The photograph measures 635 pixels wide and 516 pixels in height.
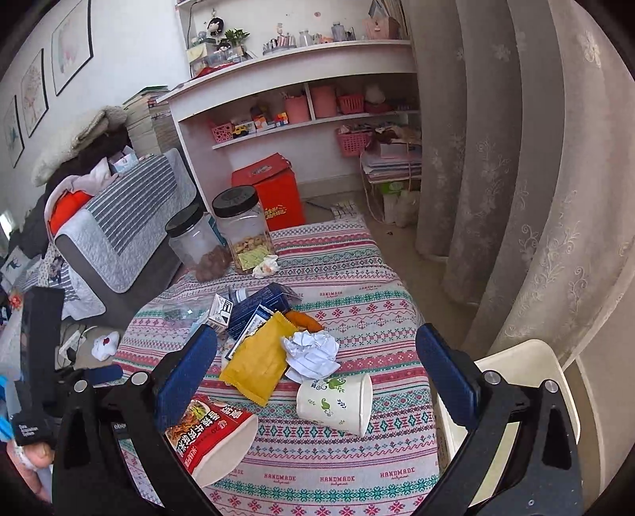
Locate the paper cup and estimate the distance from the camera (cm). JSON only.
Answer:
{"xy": [337, 401], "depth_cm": 23.4}

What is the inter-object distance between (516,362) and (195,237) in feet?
2.083

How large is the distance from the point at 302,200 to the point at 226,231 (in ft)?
3.019

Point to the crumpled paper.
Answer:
(313,349)

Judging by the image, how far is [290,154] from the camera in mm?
1184

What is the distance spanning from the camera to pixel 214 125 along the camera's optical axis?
93.5 centimetres

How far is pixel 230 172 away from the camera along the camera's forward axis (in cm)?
115.8

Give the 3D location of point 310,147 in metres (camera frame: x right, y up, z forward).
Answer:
(-0.039, 0.572, 1.168)

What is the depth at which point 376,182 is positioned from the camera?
2.806 feet

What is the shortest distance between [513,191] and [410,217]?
1.851 ft

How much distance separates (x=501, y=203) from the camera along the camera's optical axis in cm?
38.8

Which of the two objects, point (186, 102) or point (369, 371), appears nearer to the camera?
point (369, 371)

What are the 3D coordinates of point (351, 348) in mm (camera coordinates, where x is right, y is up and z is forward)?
(49, -132, 343)

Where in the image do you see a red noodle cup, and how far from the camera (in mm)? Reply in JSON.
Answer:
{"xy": [210, 432], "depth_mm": 202}

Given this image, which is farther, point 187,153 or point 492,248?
point 187,153

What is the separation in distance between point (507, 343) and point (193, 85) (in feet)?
3.438

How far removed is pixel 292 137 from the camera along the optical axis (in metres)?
1.129

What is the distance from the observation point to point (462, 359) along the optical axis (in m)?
0.073

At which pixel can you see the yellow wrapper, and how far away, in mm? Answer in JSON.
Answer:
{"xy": [258, 361], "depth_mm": 309}

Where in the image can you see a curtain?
[516,178]

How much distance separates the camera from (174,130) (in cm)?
94.7

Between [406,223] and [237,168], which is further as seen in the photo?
[237,168]
